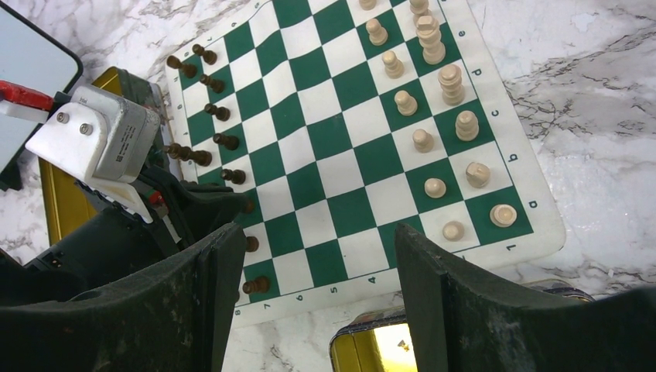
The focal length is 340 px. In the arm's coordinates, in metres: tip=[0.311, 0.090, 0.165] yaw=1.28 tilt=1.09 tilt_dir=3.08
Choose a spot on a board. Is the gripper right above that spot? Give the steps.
Board: at (338, 170)
Spot straight below the gripper: (397, 237)
Gap right in the picture: about -0.051 m
Gap up in the picture: about 0.062 m
Picture right, in the arm's axes = (cos(yaw), sin(yaw)) = (cos(1.28), sin(1.28)) = (0.287, 0.958)
Picture up, in the arm's axes = (-sin(yaw), cos(yaw)) = (-0.958, 0.287)
Move = gap right * picture right + gap up * picture up = -0.051 * (0.287, 0.958) + 0.062 * (-0.958, 0.287) = (-0.074, -0.031) m
New position = tip + move = (0.311, 0.090) + (-0.074, -0.031) = (0.237, 0.059) m
Distance to move = sqrt((-0.074)^2 + (-0.031)^2) = 0.080 m
Lined up (within 0.02 m)? 0.080 >= 0.02, so no
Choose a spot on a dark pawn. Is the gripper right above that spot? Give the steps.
Dark pawn: at (228, 141)
Spot straight below the gripper: (397, 237)
Gap right in the picture: about -0.168 m
Gap up in the picture: about 0.102 m
Picture right, in the arm's axes = (cos(yaw), sin(yaw)) = (cos(1.28), sin(1.28)) = (0.287, 0.958)
Picture up, in the arm's axes = (-sin(yaw), cos(yaw)) = (-0.958, 0.287)
Move = gap right * picture right + gap up * picture up = -0.168 * (0.287, 0.958) + 0.102 * (-0.958, 0.287) = (-0.146, -0.132) m
New position = tip + move = (0.311, 0.090) + (-0.146, -0.132) = (0.165, -0.042) m
Distance to move = sqrt((-0.146)^2 + (-0.132)^2) = 0.197 m
Lined up (within 0.02 m)? 0.197 >= 0.02, so no
